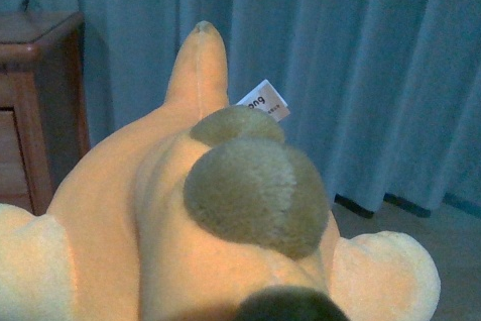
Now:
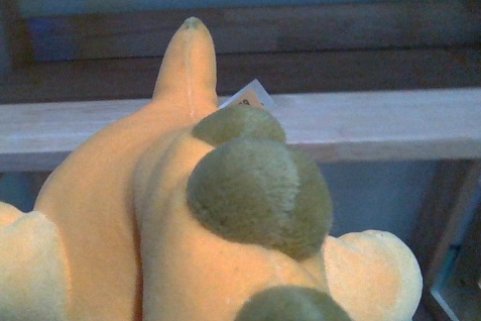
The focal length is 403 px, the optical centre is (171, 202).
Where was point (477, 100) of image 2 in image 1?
out of view
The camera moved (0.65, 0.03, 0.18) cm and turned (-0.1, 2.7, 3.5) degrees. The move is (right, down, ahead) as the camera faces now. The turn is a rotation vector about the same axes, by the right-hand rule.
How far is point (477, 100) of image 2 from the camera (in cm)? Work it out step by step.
In image 1: out of view, so can't triangulate
Depth ≈ 35.3 cm
